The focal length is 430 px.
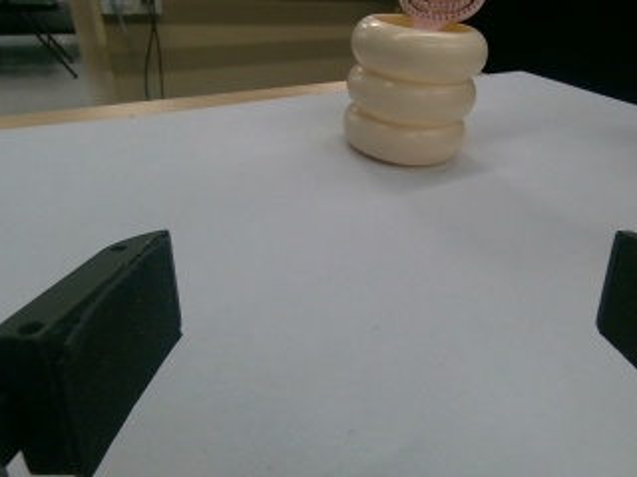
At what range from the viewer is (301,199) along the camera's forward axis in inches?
11.38

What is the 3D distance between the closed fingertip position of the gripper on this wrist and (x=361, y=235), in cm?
14.9

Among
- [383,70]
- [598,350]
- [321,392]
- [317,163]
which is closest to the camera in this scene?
[321,392]

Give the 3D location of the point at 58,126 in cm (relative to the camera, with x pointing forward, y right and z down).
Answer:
(36.4, -21.2, -9.2)

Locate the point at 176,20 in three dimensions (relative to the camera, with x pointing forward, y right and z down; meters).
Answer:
(1.407, -0.454, -0.699)

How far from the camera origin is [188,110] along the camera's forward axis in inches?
16.66

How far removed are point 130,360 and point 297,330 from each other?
4.83 inches

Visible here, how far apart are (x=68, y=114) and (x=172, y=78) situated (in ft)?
3.804

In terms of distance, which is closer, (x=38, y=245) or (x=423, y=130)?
(x=38, y=245)

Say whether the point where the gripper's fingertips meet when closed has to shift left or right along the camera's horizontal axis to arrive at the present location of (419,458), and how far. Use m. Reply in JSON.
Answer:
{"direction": "right", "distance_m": 0.019}

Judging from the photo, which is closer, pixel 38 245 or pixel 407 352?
pixel 407 352

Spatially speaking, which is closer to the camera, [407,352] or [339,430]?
[339,430]

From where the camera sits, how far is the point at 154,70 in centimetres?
144.5

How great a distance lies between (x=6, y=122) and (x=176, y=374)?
36.5 cm

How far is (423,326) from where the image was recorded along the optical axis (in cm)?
19.9

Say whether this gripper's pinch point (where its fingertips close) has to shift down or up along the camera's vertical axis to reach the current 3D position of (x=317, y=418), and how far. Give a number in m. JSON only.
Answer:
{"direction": "down", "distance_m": 0.064}

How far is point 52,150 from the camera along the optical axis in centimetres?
32.7

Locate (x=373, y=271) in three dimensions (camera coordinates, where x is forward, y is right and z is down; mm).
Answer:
(231, 30, 18)

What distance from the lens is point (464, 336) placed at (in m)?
0.195

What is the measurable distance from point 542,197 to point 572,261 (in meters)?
0.081

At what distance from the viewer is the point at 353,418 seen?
15.9 centimetres

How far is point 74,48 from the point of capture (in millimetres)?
3011

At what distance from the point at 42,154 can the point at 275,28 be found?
4.663 ft

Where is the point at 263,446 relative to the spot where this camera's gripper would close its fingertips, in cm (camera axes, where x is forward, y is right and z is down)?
(3.8, -3.5, 6.9)

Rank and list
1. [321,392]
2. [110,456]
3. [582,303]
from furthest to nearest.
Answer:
1. [582,303]
2. [321,392]
3. [110,456]

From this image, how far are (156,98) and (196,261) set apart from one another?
4.735 feet

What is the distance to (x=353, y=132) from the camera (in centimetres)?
34.7
